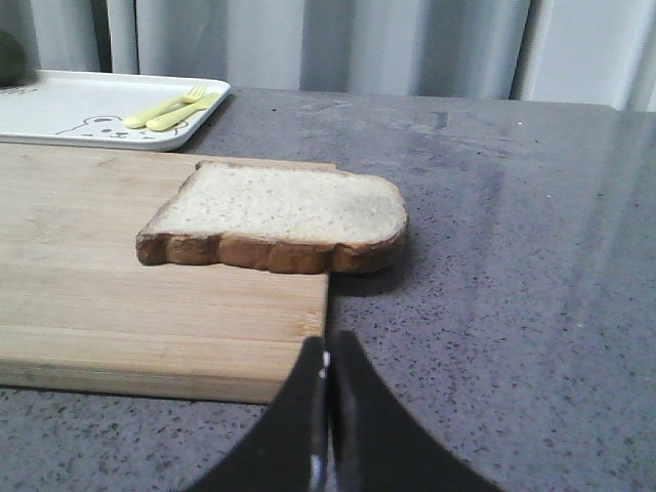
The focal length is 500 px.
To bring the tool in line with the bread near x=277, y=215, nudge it left.
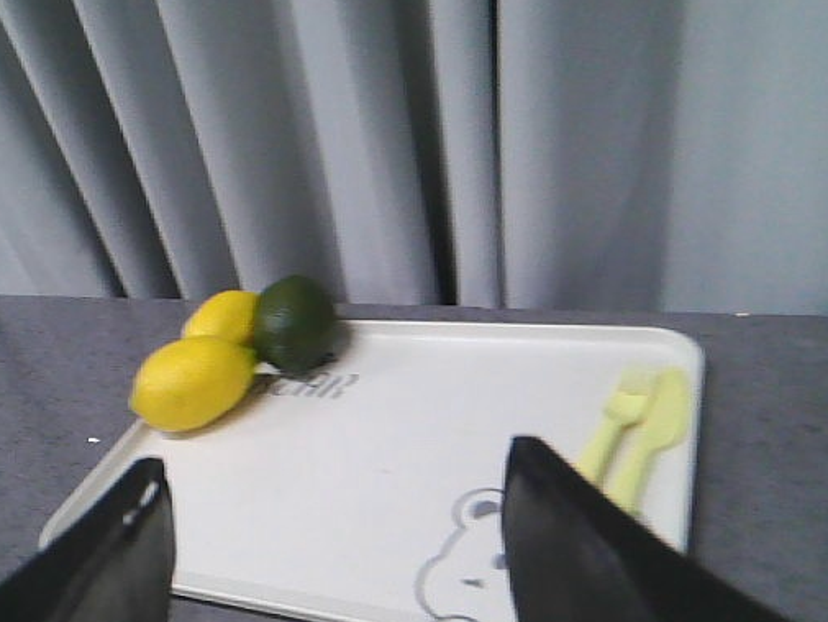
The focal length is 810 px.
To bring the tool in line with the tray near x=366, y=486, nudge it right.
